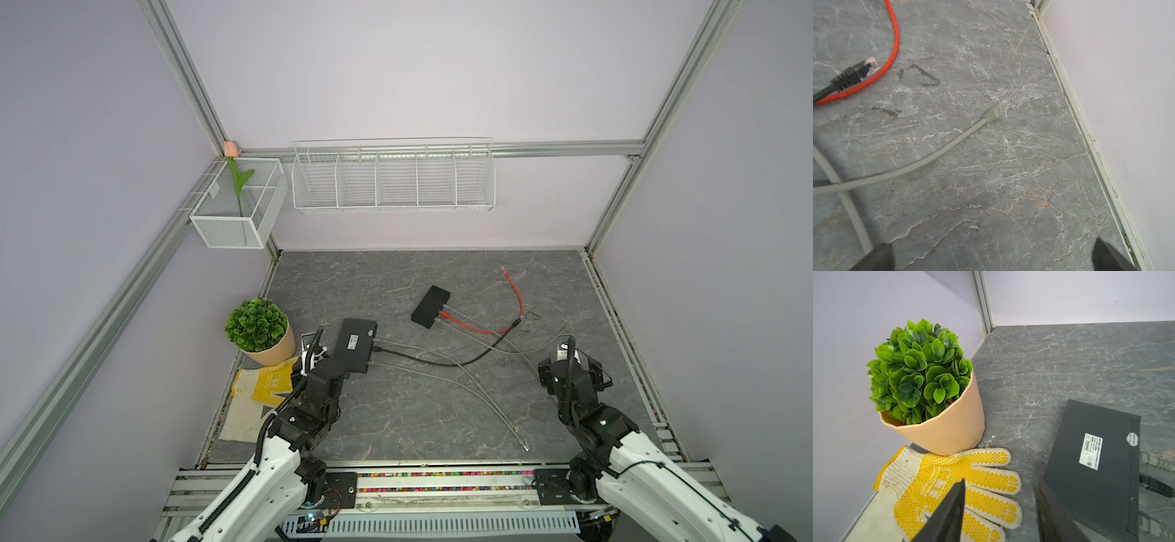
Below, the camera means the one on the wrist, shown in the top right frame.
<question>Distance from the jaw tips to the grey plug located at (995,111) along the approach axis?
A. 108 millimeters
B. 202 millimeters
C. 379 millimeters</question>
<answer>B.</answer>
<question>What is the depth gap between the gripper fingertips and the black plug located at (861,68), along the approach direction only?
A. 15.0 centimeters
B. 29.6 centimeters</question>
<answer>A.</answer>
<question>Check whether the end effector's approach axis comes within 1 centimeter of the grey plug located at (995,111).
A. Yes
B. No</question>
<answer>B.</answer>
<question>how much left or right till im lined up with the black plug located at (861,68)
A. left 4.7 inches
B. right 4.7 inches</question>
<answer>A.</answer>
